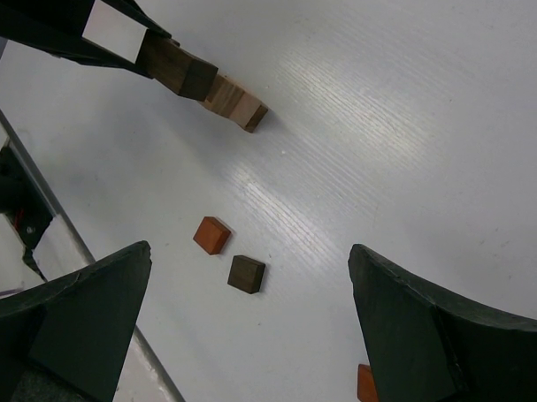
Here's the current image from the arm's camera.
Sideways adjustment for the tower @ (237, 103)?
0.017 meters left
What forward distance along the gripper's axis separates the fingertips from the tower @ (237, 103)?
Approx. 0.188 meters
